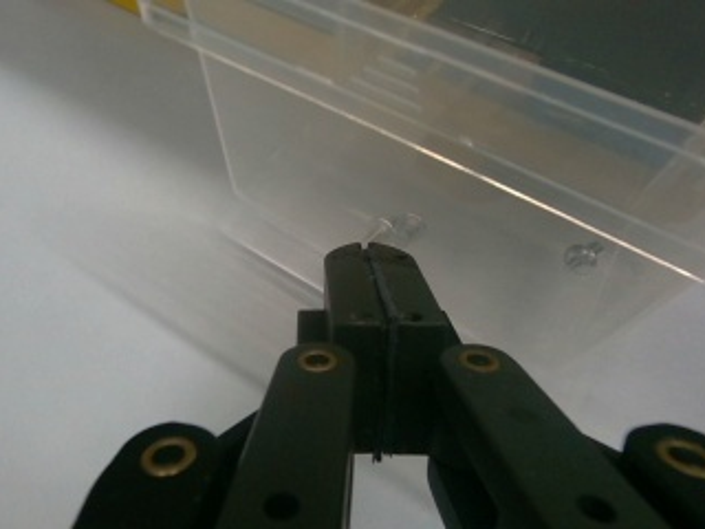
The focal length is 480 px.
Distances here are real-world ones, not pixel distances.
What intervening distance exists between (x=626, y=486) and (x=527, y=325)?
0.383 ft

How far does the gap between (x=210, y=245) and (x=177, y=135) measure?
63mm

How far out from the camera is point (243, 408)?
14.3 centimetres

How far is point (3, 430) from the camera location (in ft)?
0.44

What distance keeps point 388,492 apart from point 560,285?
3.70 inches

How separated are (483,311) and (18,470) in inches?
5.89

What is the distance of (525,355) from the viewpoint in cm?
15.9

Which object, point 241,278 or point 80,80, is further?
point 80,80

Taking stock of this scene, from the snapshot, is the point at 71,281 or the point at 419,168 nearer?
the point at 71,281

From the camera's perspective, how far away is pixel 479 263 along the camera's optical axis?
0.18m

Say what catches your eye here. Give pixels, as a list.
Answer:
- transparent drawer (470,188)

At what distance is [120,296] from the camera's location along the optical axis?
16.0 cm

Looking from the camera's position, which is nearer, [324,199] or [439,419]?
[439,419]

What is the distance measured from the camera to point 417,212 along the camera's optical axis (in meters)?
0.19

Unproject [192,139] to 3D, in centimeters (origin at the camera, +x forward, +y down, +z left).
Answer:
(20.3, -5.4, 6.9)

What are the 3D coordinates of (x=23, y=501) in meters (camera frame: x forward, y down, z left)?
(0.124, 0.065, 0.090)

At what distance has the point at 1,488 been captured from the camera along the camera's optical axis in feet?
0.41

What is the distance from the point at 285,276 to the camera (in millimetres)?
169
